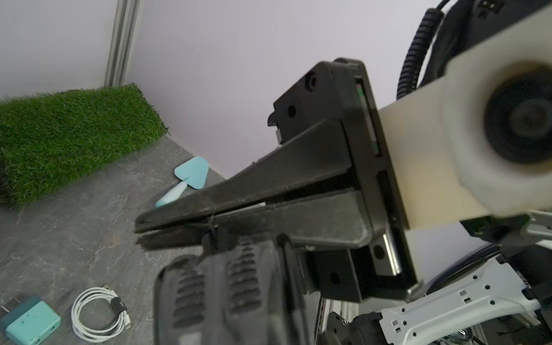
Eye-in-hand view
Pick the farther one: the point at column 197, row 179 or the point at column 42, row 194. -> the point at column 197, row 179
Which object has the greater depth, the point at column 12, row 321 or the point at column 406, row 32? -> the point at column 406, row 32
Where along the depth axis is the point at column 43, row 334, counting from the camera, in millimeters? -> 301 mm
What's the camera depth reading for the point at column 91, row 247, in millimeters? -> 420 mm
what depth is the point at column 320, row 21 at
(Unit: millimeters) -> 579 mm
